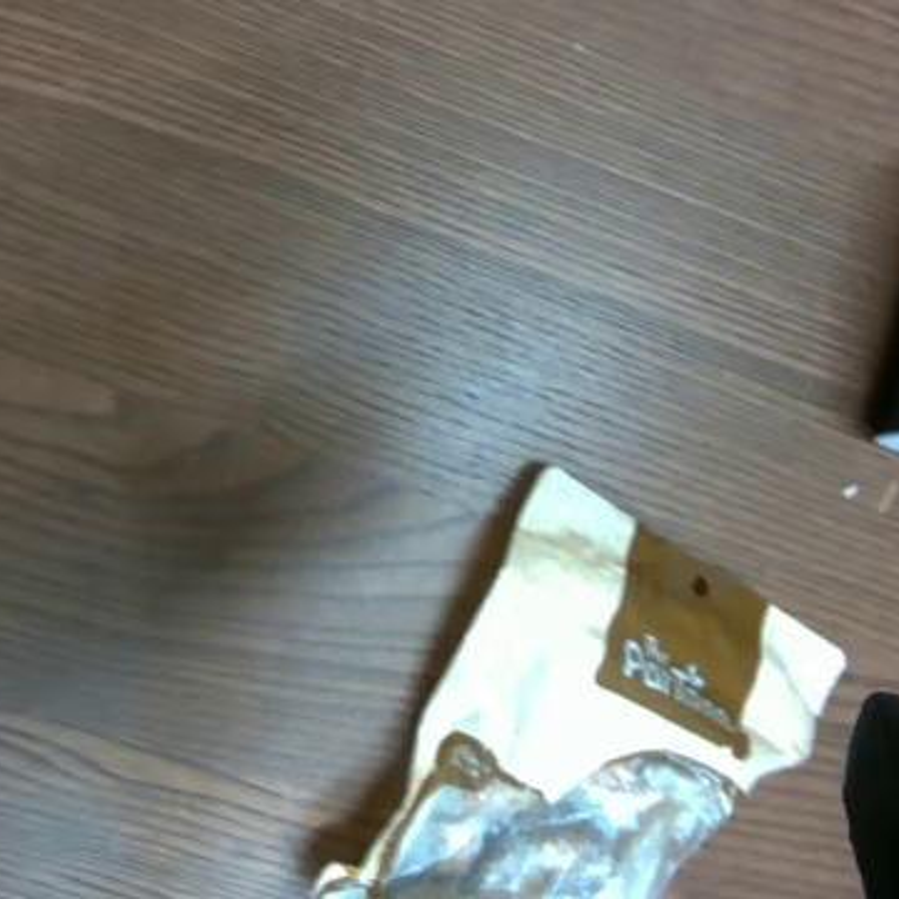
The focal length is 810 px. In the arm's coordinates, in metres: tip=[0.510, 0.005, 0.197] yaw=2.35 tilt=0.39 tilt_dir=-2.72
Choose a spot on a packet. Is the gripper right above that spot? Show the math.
Packet: at (635, 685)
Where the gripper would land: (323, 490)
Gap right in the image: about 0.107 m
Gap up in the image: about -0.065 m
Image right, in the arm's axes = (cos(yaw), sin(yaw)) = (cos(2.35), sin(2.35)) = (-0.703, 0.711)
Image up, in the arm's axes = (-sin(yaw), cos(yaw)) = (-0.711, -0.703)
Move = gap right * image right + gap up * image up = 0.107 * (-0.703, 0.711) + (-0.065) * (-0.711, -0.703) = (-0.029, 0.122) m
Target = tip + move = (0.510, 0.005) + (-0.029, 0.122) = (0.481, 0.127) m
Distance to move = sqrt((-0.029)^2 + 0.122^2) = 0.125 m
Lined up (within 0.02 m)? 0.125 >= 0.02, so no
